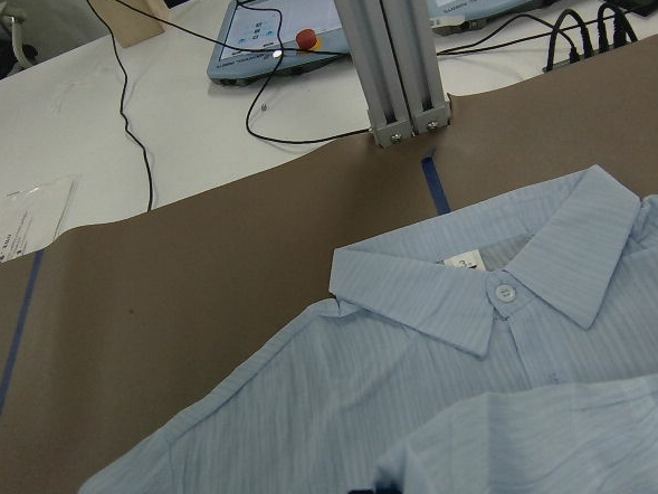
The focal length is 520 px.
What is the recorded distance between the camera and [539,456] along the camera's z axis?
0.281 m

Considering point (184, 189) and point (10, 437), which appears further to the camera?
point (184, 189)

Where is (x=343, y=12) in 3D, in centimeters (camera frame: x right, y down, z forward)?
(1.0, -16.4, 35.9)

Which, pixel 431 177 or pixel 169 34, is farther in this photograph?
pixel 169 34

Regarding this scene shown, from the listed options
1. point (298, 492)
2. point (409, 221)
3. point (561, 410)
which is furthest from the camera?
point (409, 221)

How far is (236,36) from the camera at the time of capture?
2.721 feet

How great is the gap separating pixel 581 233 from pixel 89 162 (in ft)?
2.341

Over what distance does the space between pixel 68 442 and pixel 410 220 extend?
30.8 centimetres

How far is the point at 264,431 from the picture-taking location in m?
0.344

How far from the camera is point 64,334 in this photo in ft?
1.487

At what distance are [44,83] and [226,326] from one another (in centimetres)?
87.7

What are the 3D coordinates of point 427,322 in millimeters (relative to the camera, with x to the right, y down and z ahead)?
(67, 51, 352)

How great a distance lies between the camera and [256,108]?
0.747 meters

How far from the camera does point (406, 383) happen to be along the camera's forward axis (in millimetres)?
332

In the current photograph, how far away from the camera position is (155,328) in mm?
426

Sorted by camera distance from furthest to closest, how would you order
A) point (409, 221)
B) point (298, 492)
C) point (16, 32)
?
point (16, 32)
point (409, 221)
point (298, 492)

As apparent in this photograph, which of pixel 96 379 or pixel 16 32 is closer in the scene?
pixel 96 379

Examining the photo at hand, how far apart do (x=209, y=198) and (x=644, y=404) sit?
0.385m

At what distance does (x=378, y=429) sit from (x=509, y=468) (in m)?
0.079

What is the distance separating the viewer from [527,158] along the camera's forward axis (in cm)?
40.6

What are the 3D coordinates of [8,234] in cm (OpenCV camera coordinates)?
(-46.8, -1.9, 75.3)

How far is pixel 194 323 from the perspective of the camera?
0.416m

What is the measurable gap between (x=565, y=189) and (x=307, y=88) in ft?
1.480
